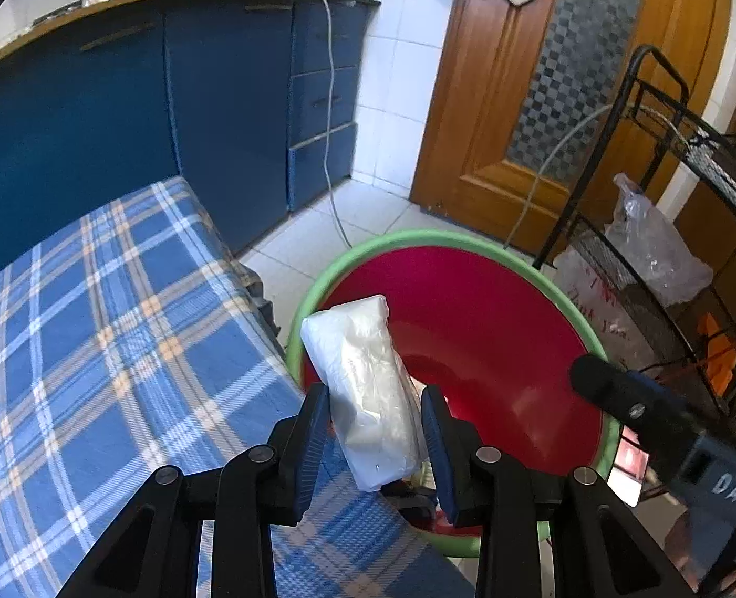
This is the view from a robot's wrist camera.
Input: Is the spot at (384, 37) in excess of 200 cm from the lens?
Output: no
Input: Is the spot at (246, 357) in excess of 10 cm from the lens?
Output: yes
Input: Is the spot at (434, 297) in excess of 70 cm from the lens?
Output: no
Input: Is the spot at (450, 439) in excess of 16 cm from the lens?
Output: no
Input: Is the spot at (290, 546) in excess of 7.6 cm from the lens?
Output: yes
